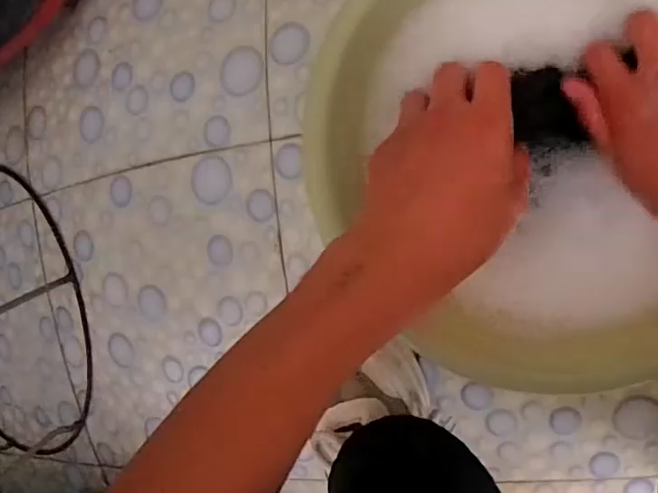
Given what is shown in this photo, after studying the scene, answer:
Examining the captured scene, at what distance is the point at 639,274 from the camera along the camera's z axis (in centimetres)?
29.7

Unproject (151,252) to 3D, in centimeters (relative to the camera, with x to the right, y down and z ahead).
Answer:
(-16.7, 0.1, 50.1)

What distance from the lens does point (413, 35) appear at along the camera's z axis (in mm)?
323

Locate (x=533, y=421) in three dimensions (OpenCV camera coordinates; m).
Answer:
(0.159, 0.140, 0.406)

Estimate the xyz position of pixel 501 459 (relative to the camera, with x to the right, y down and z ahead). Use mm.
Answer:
(138, 178, 423)

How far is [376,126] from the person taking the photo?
0.341 metres

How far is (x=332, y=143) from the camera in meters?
0.328

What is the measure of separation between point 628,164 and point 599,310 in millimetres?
94

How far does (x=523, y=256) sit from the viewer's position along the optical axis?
33.9 centimetres

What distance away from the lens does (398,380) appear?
0.398 meters

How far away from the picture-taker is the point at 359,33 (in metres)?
0.311

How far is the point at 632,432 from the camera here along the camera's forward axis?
0.378m

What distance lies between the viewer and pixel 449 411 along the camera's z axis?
0.427 m
